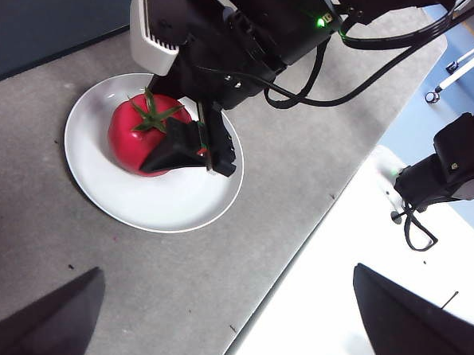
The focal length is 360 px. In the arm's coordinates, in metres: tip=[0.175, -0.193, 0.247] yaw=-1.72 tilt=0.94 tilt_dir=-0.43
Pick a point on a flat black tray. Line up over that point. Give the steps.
Flat black tray: pixel (41, 29)
Where the gripper would land: (135, 352)
Offset right in the image ≈ -0.145 m
Offset up in the image ≈ 0.309 m
Image right, in the arm's axes = (cos(yaw), sin(yaw)) = (cos(-1.72), sin(-1.72)) = (-0.149, -0.989)
Image up, in the arm's axes = (-sin(yaw), cos(yaw)) = (0.989, -0.149)
Move = offset right × image right + offset up × image up = -0.145 × (-0.149, -0.989) + 0.309 × (0.989, -0.149) = (0.327, 0.097) m
New position = tip + move = (0.175, -0.193) + (0.327, 0.097) = (0.502, -0.096) m
Length of the move = √(0.327² + 0.097²) = 0.341 m
Lined up to begin with (within 0.02 m)? 0.341 ≥ 0.02, so no
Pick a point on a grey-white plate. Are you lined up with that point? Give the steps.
Grey-white plate: pixel (152, 208)
Where the gripper would land: (135, 352)
Offset right in the image ≈ -0.002 m
Offset up in the image ≈ 0.129 m
Image right, in the arm's axes = (cos(yaw), sin(yaw)) = (cos(-1.72), sin(-1.72)) = (-0.149, -0.989)
Image up, in the arm's axes = (-sin(yaw), cos(yaw)) = (0.989, -0.149)
Move = offset right × image right + offset up × image up = -0.002 × (-0.149, -0.989) + 0.129 × (0.989, -0.149) = (0.128, -0.017) m
New position = tip + move = (0.175, -0.193) + (0.128, -0.017) = (0.303, -0.210) m
Length of the move = √(0.128² + (-0.017)²) = 0.129 m
Lined up (within 0.02 m)? 0.129 ≥ 0.02, so no
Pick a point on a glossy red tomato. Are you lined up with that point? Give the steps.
Glossy red tomato: pixel (131, 139)
Where the gripper would land: (135, 352)
Offset right in the image ≈ -0.035 m
Offset up in the image ≈ 0.168 m
Image right, in the arm's axes = (cos(yaw), sin(yaw)) = (cos(-1.72), sin(-1.72)) = (-0.149, -0.989)
Image up, in the arm's axes = (-sin(yaw), cos(yaw)) = (0.989, -0.149)
Move = offset right × image right + offset up × image up = -0.035 × (-0.149, -0.989) + 0.168 × (0.989, -0.149) = (0.171, 0.010) m
New position = tip + move = (0.175, -0.193) + (0.171, 0.010) = (0.346, -0.183) m
Length of the move = √(0.171² + 0.010²) = 0.171 m
Lined up (within 0.02 m)? 0.171 ≥ 0.02, so no
